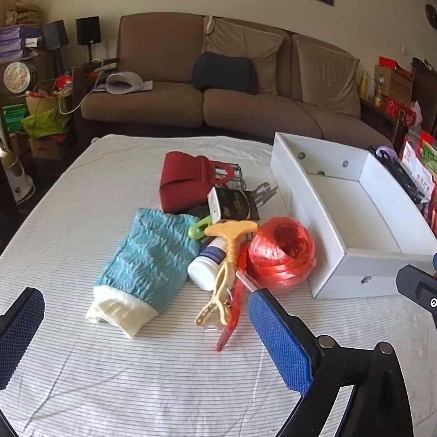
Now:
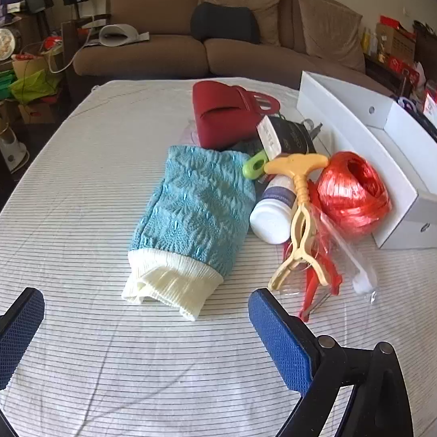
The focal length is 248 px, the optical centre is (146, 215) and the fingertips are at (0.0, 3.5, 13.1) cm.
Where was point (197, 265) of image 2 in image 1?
[136, 300]
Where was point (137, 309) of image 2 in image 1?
[95, 326]
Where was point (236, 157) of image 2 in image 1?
[188, 220]
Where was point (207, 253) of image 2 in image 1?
[145, 293]
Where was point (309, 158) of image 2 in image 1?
[241, 225]
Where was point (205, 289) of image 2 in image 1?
[140, 318]
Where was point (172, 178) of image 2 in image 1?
[134, 235]
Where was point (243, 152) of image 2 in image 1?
[195, 216]
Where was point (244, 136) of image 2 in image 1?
[200, 202]
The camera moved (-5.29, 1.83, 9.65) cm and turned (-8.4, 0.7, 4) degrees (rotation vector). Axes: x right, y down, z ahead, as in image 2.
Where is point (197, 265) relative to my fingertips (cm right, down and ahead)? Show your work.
Same point in image 1: (136, 300)
Lens distortion: small
Corrected for the turn = (136, 300) rotated by (8.4, -0.7, -4) degrees = (138, 262)
Shift in x = 138 - 197 = -59 px
Pixels from centre = 138 - 146 = -8 px
Depth = (focal length * move right - pixels from centre * move ahead) / shift = (248 * (-5.29) - (-8) * 9.65) / (-59) = (-1311.92 - (-77.2)) / (-59) = -1234.72 / (-59) = 20.9 cm
Right of the camera = (x - centre x) * depth / focal length = (197 - 146) * 20.9 / 248 = 4.3 cm
Down from the camera = (y - centre y) * depth / focal length = (265 - 215) * 20.9 / 248 = 4.2 cm
From the fingertips = (right, down, depth) - fingertips = (4.3, 4.2, 20.9) - (0.0, 3.5, 13.1) = (4.3, 0.7, 7.8) cm
Between the fingers? no
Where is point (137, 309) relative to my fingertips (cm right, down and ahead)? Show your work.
Same point in image 1: (95, 326)
Lens distortion: too large to triangulate
Estimated depth: about 21.1 cm
Right of the camera: about -0.8 cm
Down from the camera: about 8.4 cm
From the fingertips = (right, down, depth) - fingertips = (-0.8, 8.4, 21.1) - (0.0, 3.5, 13.1) = (-0.8, 4.9, 8.0) cm
Between the fingers? no
